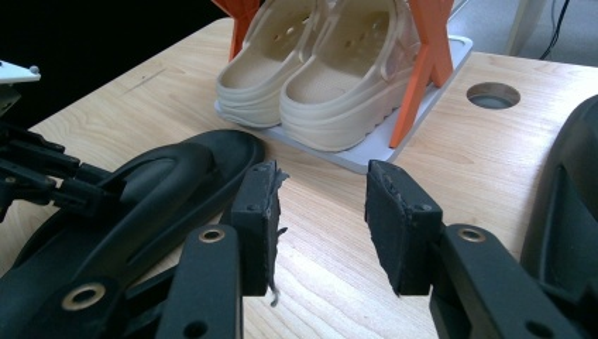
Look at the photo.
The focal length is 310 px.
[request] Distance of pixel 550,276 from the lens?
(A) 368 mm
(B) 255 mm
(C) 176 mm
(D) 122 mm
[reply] C
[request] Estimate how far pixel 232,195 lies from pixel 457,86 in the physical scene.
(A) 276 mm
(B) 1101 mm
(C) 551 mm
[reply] A
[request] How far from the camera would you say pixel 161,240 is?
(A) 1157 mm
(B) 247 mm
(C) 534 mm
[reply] B
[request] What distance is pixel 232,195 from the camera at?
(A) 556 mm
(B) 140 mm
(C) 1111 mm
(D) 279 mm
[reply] D
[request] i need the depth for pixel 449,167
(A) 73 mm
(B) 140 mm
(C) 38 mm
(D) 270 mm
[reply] D
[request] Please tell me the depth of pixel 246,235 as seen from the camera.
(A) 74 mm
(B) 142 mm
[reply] A
